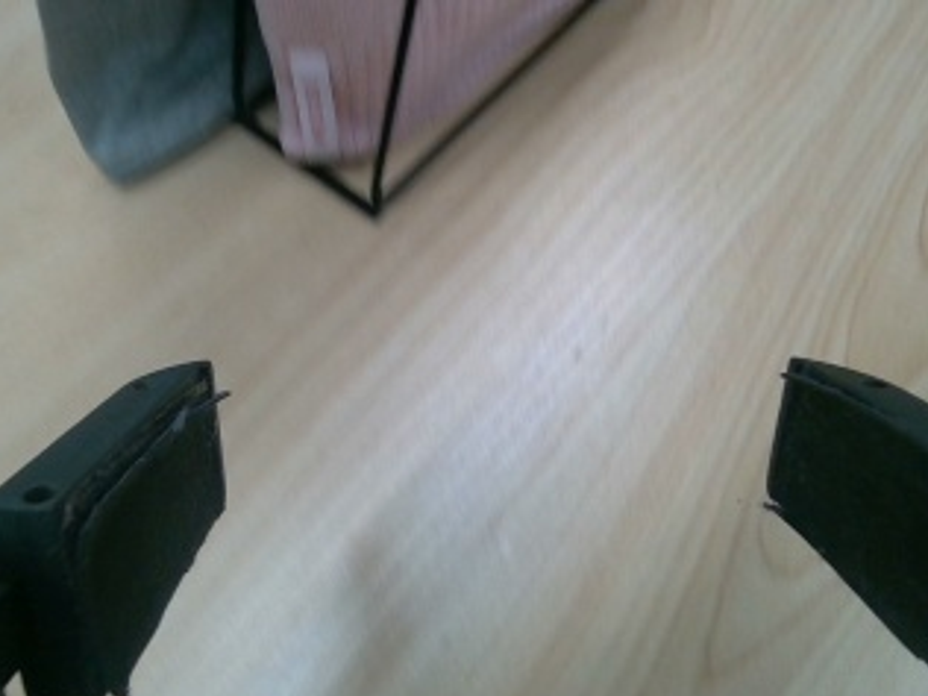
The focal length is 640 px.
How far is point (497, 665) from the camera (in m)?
0.143
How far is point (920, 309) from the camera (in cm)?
16.9
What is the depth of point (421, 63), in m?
0.180
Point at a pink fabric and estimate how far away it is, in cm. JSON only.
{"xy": [333, 36], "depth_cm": 16.2}
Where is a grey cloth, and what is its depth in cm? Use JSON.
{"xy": [139, 51], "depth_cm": 18.5}
